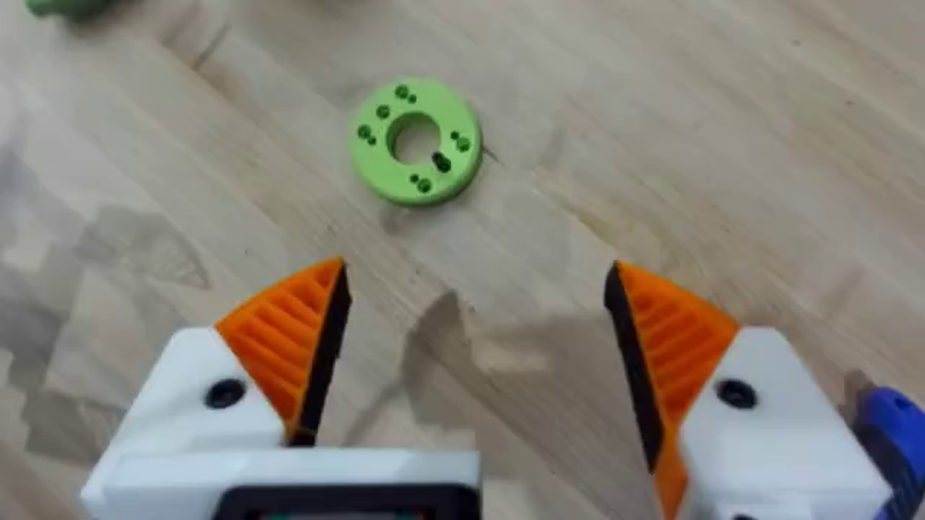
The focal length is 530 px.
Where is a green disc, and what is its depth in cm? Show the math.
Position in the image: (425, 182)
Edge pixels: (353, 141), (480, 141)
Span in pixels = 480 − 353 = 127 px
Real span ≈ 8.7 cm
Distance from the camera = focal length × real span / span in pixels = 530 × 8.7 / 127 = 36.3 cm
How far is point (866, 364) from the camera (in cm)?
33.6
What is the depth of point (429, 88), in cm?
36.2
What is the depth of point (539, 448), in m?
0.344
